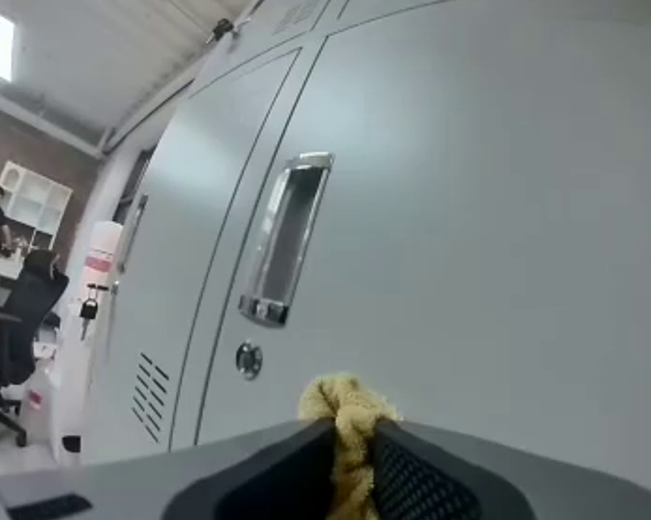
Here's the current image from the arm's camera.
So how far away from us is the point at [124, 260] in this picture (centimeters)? Roughly 33.9 cm
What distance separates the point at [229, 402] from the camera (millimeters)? Roughly 154 mm
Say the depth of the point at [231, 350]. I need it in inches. Roughly 6.5 in
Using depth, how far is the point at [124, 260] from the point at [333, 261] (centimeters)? Roughly 33.1 cm
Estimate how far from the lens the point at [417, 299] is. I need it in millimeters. Roughly 111 mm
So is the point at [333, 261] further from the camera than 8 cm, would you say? Yes
